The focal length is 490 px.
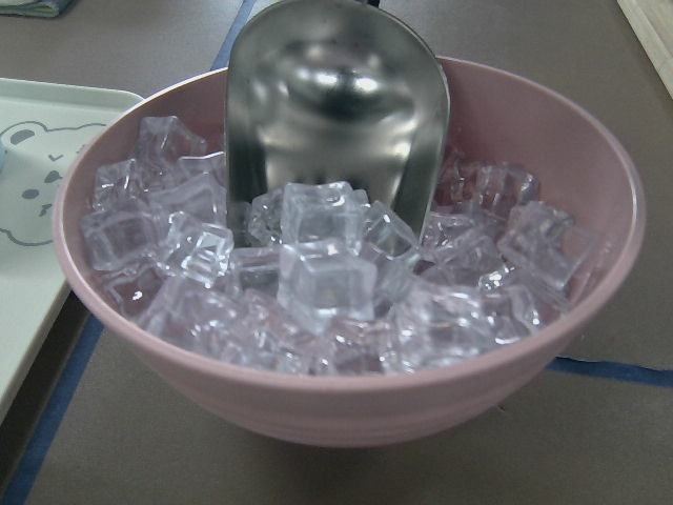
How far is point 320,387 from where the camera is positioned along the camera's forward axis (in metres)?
0.12

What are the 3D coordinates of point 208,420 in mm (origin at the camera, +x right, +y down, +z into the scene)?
(-58, 75, 221)

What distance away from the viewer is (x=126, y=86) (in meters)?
0.36

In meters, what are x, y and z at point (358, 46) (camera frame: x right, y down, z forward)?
(0.009, -0.089, 0.209)

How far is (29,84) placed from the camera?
34.2cm

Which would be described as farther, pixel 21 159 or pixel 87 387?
pixel 21 159

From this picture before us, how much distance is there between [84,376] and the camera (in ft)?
0.76

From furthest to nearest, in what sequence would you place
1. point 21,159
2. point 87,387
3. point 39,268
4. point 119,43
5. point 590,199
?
1. point 119,43
2. point 21,159
3. point 39,268
4. point 87,387
5. point 590,199

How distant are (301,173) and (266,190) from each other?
0.02 meters

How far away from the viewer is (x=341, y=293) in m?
0.16

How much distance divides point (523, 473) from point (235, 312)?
147 millimetres

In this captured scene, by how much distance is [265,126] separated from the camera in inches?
8.19

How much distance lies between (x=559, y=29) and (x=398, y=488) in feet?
1.33

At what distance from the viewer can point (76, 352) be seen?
237 mm

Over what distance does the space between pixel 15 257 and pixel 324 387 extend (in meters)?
0.23

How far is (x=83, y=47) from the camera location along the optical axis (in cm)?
38.5

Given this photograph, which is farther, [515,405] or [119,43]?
[119,43]

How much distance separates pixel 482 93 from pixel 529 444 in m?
0.16

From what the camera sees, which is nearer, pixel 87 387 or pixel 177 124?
pixel 177 124

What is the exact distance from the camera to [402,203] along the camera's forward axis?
0.702 ft

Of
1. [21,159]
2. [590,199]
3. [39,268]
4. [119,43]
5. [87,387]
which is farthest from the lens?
[119,43]

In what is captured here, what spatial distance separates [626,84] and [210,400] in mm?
399

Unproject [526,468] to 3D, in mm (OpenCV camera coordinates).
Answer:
(83, 93, 214)
